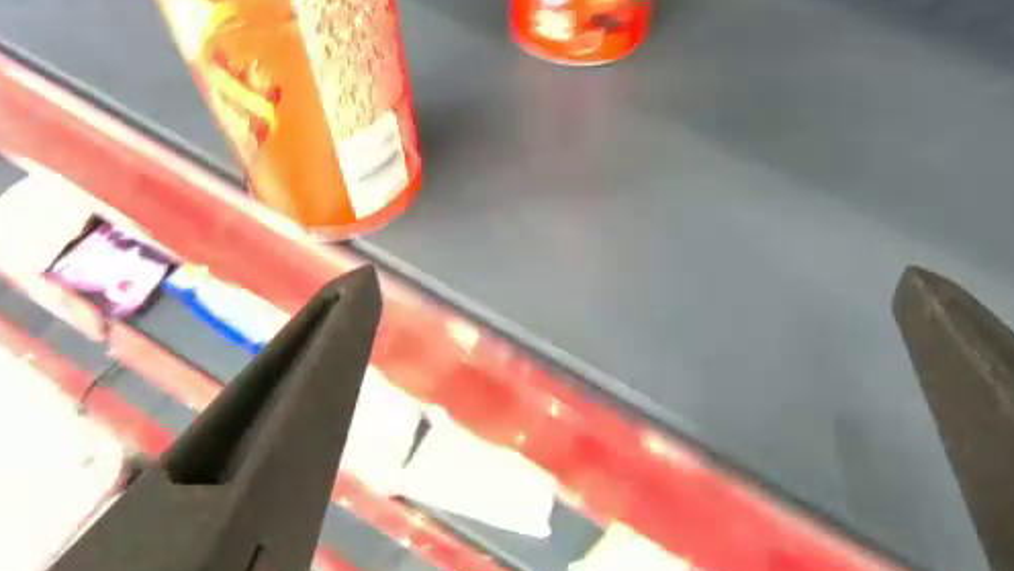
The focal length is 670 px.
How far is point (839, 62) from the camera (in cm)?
35.9
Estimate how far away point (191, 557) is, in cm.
6.8
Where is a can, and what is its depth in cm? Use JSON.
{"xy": [279, 9], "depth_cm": 17.9}
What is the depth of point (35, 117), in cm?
28.1
